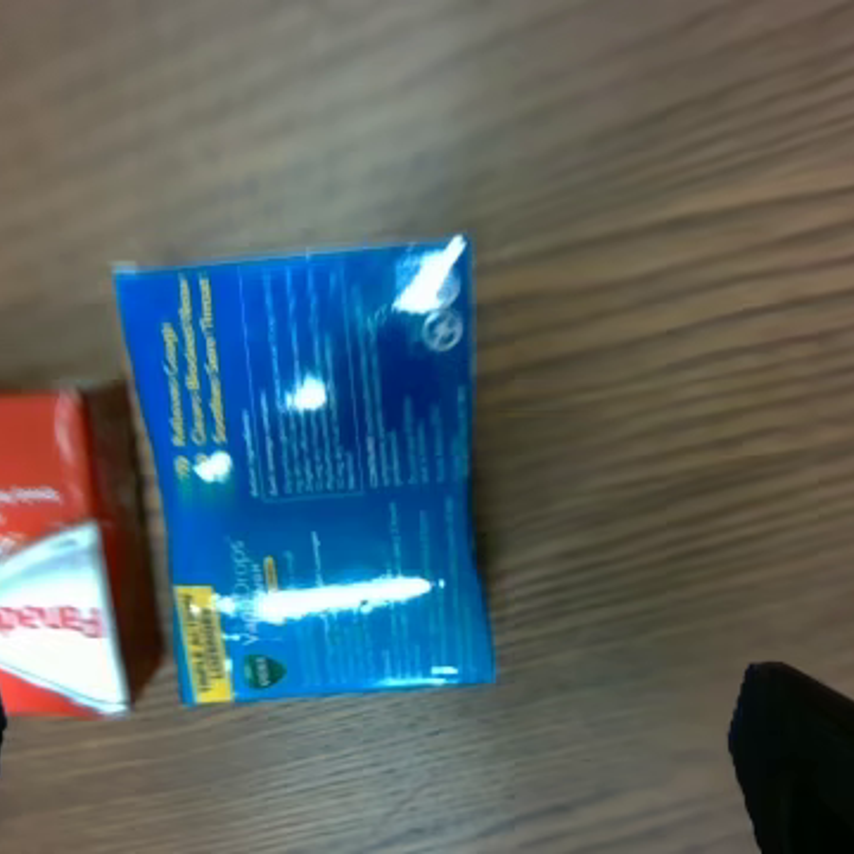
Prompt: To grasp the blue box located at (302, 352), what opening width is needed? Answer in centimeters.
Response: Looks like 7.2 centimeters.

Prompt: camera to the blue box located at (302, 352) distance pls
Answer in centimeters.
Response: Roughly 17.6 centimeters from the viewpoint.

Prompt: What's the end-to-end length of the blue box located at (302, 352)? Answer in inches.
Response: Around 4.3 inches long.

